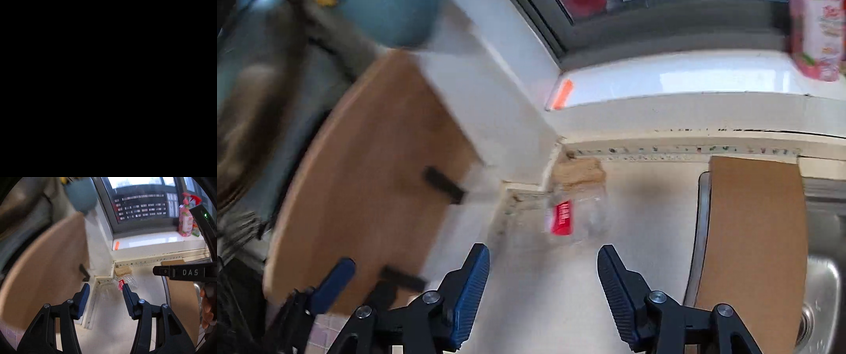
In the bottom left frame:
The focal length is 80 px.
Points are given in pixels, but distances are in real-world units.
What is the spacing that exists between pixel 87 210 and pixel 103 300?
362mm

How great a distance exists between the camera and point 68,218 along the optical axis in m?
0.179

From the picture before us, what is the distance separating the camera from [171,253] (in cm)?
35.3

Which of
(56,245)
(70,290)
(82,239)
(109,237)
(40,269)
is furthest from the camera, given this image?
(109,237)

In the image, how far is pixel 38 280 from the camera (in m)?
0.109

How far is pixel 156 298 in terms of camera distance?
0.268 m

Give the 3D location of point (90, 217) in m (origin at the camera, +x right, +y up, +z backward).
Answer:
(-0.062, 0.168, -0.276)

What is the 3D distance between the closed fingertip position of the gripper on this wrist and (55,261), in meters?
0.118

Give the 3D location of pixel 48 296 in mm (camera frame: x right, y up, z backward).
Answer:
(-120, -69, -133)

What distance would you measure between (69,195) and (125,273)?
38.7cm

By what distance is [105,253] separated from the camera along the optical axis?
0.387 meters

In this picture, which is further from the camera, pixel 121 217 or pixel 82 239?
pixel 121 217

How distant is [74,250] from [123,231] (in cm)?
36.2

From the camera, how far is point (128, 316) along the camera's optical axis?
26.2 centimetres

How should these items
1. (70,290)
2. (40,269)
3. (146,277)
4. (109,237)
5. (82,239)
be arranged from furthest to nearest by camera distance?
(109,237)
(146,277)
(82,239)
(70,290)
(40,269)

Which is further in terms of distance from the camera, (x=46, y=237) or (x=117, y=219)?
(x=117, y=219)

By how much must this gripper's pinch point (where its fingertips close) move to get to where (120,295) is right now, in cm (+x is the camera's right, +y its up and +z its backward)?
(5.8, -10.4, -20.6)

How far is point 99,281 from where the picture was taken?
414mm

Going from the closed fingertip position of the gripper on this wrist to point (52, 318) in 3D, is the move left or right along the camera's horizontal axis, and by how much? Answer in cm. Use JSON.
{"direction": "left", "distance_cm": 5.3}

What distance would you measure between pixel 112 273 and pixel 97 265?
8.5 cm

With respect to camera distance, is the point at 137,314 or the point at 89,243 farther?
the point at 89,243

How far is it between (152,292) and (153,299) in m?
0.033

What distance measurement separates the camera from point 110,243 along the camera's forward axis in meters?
0.435

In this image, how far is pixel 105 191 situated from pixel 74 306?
520 mm

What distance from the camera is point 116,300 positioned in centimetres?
32.6

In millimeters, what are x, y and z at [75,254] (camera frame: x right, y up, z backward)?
(-90, 24, -228)

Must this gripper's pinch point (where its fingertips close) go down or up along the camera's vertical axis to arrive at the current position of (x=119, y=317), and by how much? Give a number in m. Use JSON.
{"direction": "down", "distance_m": 0.174}
